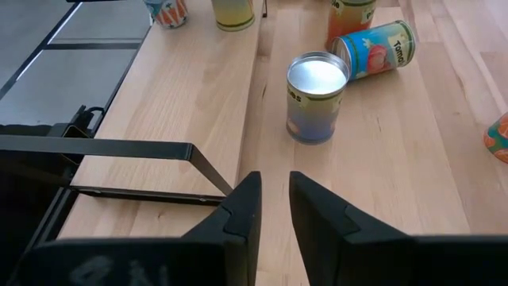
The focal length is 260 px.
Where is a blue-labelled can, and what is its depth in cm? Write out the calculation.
Location: (375, 50)
Opposite edges: (368, 29), (380, 71)
Size in pixels = √((380 - 368)² + (71 - 29)²) = 44 px
Physical size ≈ 6.1 cm
Distance from the camera = focal length × physical size / size in pixels = 260 × 6.1 / 44 = 36.0 cm
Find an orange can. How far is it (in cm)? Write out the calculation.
Location: (352, 12)
Opposite edges: (328, 22), (369, 26)
Size in pixels = √((369 - 328)² + (26 - 22)²) = 41 px
Physical size ≈ 5.9 cm
Distance from the camera = focal length × physical size / size in pixels = 260 × 5.9 / 41 = 37.4 cm
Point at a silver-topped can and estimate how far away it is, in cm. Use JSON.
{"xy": [318, 71], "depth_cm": 28.6}
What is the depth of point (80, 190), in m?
0.305
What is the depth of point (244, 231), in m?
0.061
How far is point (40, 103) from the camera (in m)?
1.598
